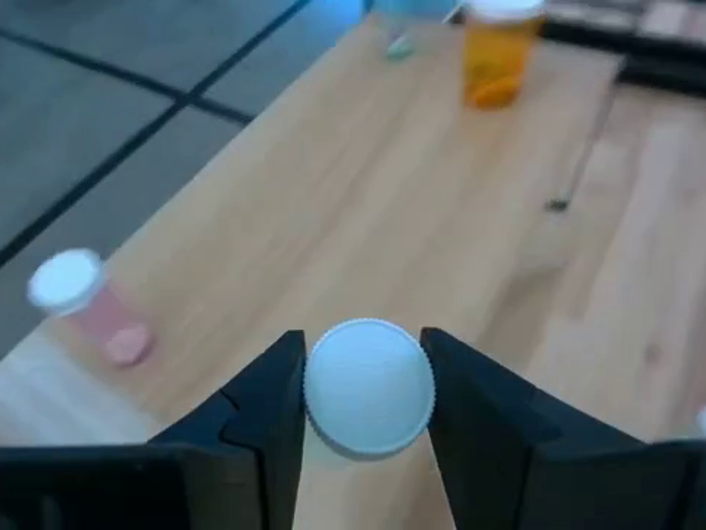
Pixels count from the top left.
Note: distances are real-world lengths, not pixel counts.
**Can you estimate how far point x=508, y=399 is from point x=372, y=321? Tell me briefly.**
Somewhere around 3.2 centimetres.

**distance camera point x=133, y=56
Tell me briefly.**
Depth: 229.3 centimetres.

**From this vantage point, how far off is point x=340, y=464? Tell me briefly.**
I'd say 19.5 centimetres.

**Need the closer of point x=371, y=153 and point x=646, y=277 to the camera. Tell me briefly.**
Point x=371, y=153, by the look of it.

**Verify: point x=372, y=321 has smaller depth from the camera than point x=612, y=143.**
yes

**At what distance from the camera does point x=508, y=399 appear? Tell me briefly.**
Close to 7.3 centimetres.

